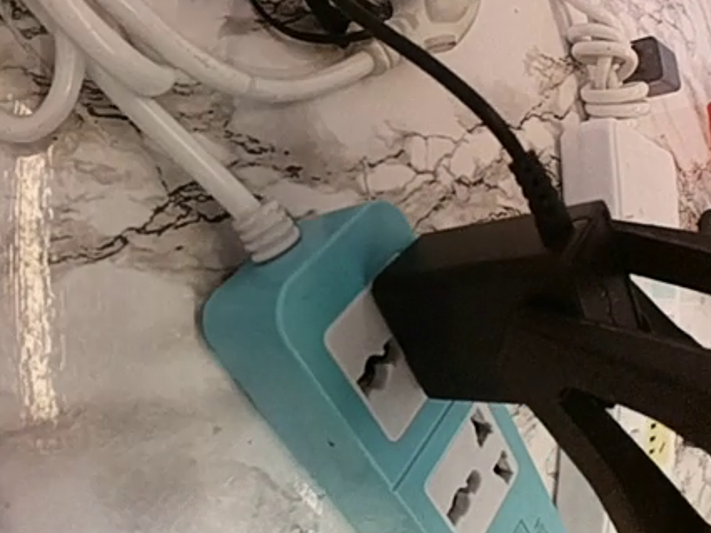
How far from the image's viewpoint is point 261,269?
0.417ft

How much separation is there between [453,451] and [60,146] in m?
0.123

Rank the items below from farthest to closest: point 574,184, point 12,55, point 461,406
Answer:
1. point 574,184
2. point 461,406
3. point 12,55

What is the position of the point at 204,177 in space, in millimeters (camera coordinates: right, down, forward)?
(-35, -21, 128)

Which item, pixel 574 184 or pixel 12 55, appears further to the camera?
pixel 574 184

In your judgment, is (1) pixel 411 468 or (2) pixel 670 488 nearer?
(2) pixel 670 488

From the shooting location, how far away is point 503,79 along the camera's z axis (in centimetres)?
22.2

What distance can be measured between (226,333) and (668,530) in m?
0.103

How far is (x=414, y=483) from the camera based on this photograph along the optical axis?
0.129 m

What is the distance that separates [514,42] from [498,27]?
1.2cm

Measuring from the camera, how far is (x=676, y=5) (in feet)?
1.343

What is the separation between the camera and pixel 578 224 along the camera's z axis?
3.91 inches

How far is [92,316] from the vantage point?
0.119 metres

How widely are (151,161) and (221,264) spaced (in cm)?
3.2

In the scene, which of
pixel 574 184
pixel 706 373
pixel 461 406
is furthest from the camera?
pixel 574 184

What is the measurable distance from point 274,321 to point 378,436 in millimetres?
37

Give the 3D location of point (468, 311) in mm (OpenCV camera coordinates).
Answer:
(23, 9, 111)

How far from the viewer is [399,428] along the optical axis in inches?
5.04

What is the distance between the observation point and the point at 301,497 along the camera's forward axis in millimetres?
150

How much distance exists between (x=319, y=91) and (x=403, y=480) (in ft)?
0.343

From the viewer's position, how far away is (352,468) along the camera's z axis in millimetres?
130

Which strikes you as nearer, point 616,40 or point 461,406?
point 461,406

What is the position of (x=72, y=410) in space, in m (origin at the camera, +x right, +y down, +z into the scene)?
(-0.064, 0.033, 0.115)
